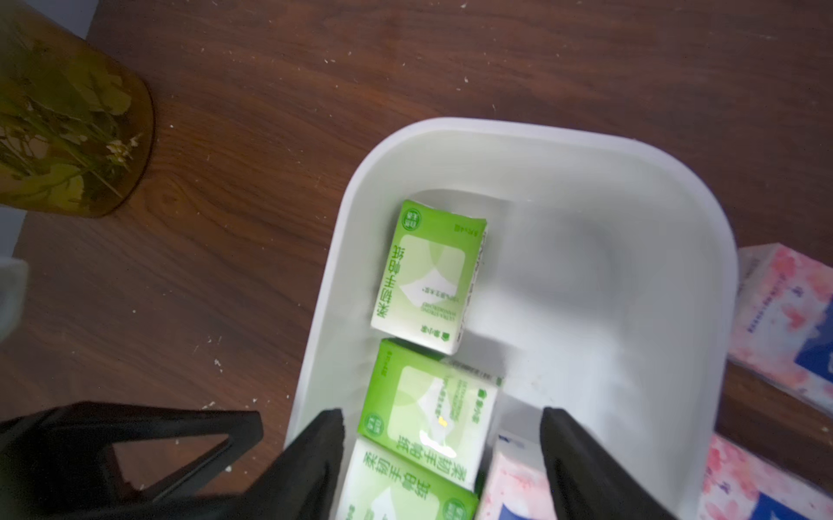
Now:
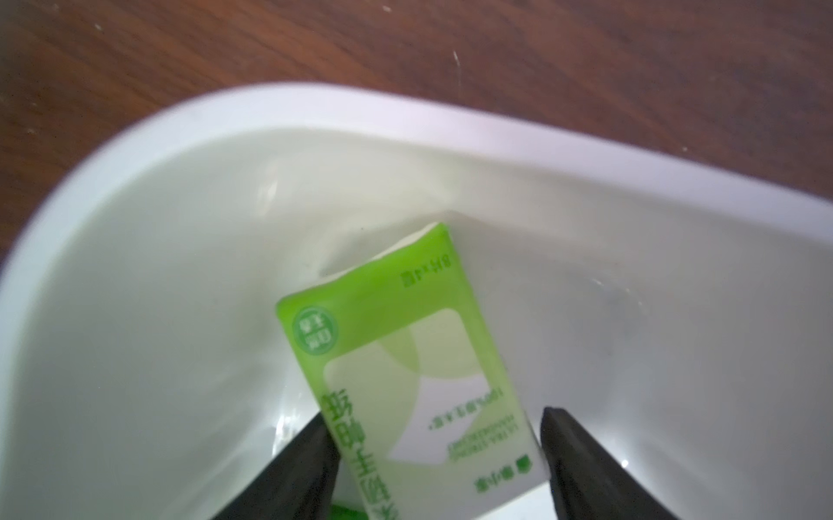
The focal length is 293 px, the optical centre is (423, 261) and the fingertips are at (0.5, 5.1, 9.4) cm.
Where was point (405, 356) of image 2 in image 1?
[434, 255]
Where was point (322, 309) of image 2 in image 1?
[419, 214]
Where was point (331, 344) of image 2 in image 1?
[413, 229]
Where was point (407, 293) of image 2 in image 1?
[453, 233]
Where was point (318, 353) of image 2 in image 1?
[406, 229]
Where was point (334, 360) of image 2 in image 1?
[409, 235]
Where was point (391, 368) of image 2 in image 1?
[426, 255]
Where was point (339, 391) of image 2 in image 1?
[402, 248]
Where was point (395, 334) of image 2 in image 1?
[437, 244]
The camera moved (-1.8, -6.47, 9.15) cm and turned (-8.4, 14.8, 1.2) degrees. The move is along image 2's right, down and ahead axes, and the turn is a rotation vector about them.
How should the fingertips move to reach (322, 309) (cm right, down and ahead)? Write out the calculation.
In image 1: (419, 214)
Lens distortion: small
Without the rotation = (419, 214) rotated by (8.4, -14.8, -1.2) degrees = (338, 166)
Shift in y = 166 − 309 = -143 px
Pixels from centre = 166 − 261 = -95 px
Depth = (focal length × move down − pixels from centre × move ahead) ÷ shift = (293 × (-6.47) − (-95) × 9.15) ÷ (-143) = (-1895.71 − (-869.25)) ÷ (-143) = -1026.46 ÷ (-143) = 7.2 cm
Right of the camera = (x − centre x) × depth ÷ focal length = (322 − 423) × 7.2 ÷ 293 = -2.5 cm
Down from the camera = (y − centre y) × depth ÷ focal length = (309 − 261) × 7.2 ÷ 293 = 1.2 cm
Offset = (right, down, depth) − fingertips = (-2.5, 1.2, 7.2) − (0.5, 5.1, 9.4) = (-3.0, -3.9, -2.2) cm
Between the fingers? no
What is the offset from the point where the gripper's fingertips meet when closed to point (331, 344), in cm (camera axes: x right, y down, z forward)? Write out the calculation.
In image 1: (413, 229)
Lens distortion: small
Without the rotation = (413, 229) rotated by (8.4, -14.8, -1.2) degrees = (332, 183)
Shift in y = 183 − 344 = -161 px
Pixels from centre = 183 − 261 = -78 px
Depth = (focal length × move down − pixels from centre × move ahead) ÷ shift = (293 × (-6.47) − (-78) × 9.15) ÷ (-161) = (-1895.71 − (-713.7)) ÷ (-161) = -1182.01 ÷ (-161) = 7.3 cm
Right of the camera = (x − centre x) × depth ÷ focal length = (331 − 423) × 7.3 ÷ 293 = -2.3 cm
Down from the camera = (y − centre y) × depth ÷ focal length = (344 − 261) × 7.3 ÷ 293 = 2.1 cm
Offset = (right, down, depth) − fingertips = (-2.3, 2.1, 7.3) − (0.5, 5.1, 9.4) = (-2.8, -3.0, -2.1) cm
Between the fingers? no
